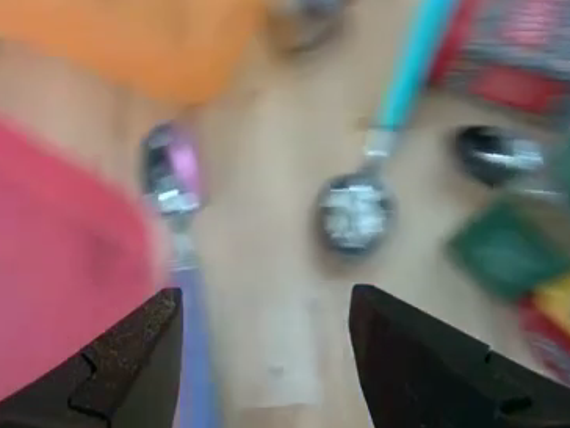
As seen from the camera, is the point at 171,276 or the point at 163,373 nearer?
the point at 163,373

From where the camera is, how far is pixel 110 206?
0.269 metres

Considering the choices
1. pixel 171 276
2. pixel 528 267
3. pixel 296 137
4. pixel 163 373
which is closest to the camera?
pixel 163 373

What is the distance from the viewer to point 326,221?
25.4 centimetres

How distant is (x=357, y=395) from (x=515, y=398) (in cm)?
19.2

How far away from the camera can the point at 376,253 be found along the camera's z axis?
0.271m

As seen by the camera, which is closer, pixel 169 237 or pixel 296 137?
pixel 169 237

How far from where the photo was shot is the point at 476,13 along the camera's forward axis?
0.276m

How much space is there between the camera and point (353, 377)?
0.815 feet

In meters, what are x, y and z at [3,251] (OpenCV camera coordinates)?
(-0.151, 0.020, 0.256)

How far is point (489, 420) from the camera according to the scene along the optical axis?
0.064m

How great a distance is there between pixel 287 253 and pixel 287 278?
1.3cm

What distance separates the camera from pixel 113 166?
279 millimetres

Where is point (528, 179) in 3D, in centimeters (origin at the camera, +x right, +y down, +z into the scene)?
(9.3, -1.3, 20.9)

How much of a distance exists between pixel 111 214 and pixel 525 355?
0.722 feet

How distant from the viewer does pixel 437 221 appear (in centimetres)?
28.0

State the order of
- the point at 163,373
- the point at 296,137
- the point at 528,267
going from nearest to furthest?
1. the point at 163,373
2. the point at 528,267
3. the point at 296,137

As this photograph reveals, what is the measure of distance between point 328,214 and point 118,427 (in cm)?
20.3

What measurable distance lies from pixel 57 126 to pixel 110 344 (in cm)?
24.8

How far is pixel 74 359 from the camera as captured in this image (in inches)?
2.69

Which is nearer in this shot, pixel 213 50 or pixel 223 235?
pixel 223 235

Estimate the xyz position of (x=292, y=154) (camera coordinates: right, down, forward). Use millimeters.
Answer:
(3, -33, 289)

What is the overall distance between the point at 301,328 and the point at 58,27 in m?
0.239
